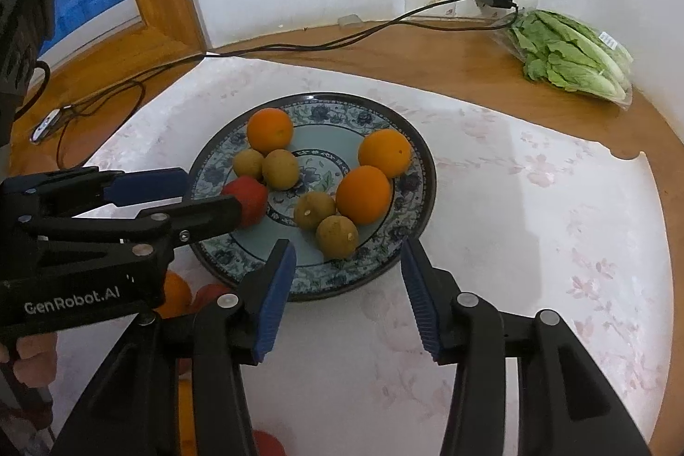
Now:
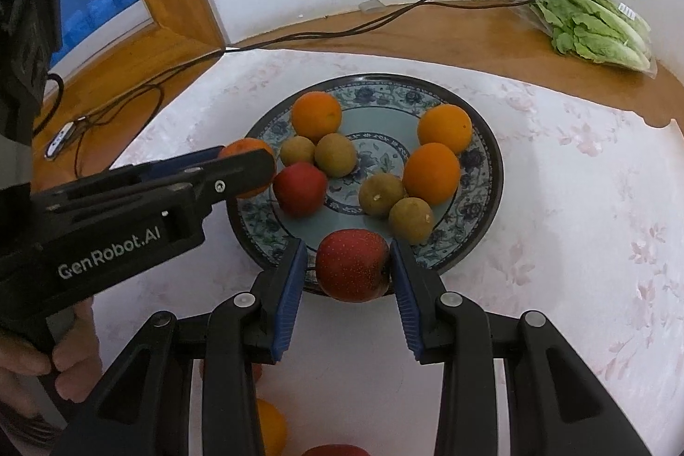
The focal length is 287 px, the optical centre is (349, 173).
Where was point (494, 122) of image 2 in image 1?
[444, 147]
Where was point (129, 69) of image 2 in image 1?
[115, 64]
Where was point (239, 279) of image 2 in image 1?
[189, 274]
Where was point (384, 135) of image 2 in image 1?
[331, 153]
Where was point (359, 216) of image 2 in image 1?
[295, 228]
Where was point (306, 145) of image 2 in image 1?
[255, 158]
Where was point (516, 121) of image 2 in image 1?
[467, 147]
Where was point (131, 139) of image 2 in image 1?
[110, 134]
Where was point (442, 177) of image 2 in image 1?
[373, 199]
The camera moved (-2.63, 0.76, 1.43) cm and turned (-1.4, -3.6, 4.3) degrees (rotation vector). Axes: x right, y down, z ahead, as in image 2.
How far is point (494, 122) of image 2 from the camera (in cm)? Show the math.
Same point in image 1: (444, 147)
Lens distortion: too large to triangulate
Estimated depth ≈ 20.4 cm
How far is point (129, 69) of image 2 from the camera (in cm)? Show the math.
Same point in image 1: (115, 64)
Lens distortion: too large to triangulate
Estimated depth ≈ 36.8 cm
